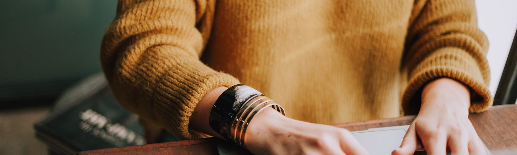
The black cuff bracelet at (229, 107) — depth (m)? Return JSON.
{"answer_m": 0.465}
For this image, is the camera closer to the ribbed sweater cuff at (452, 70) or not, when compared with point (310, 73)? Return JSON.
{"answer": true}
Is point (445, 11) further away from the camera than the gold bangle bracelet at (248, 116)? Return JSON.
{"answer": true}
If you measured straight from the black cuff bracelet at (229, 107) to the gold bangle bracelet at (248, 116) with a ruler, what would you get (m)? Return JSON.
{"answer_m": 0.023}
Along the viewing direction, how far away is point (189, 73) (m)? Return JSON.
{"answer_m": 0.504}
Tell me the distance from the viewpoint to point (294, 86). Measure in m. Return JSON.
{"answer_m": 0.719}
